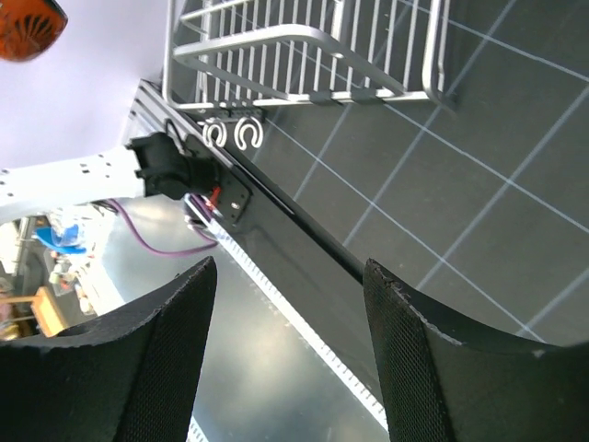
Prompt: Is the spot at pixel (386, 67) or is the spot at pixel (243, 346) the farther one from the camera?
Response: spot at pixel (243, 346)

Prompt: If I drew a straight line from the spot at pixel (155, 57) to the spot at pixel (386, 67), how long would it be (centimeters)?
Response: 54.5

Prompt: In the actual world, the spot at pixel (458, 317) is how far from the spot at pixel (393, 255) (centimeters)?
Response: 36.8

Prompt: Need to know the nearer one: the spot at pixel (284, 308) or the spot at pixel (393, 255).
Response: spot at pixel (393, 255)

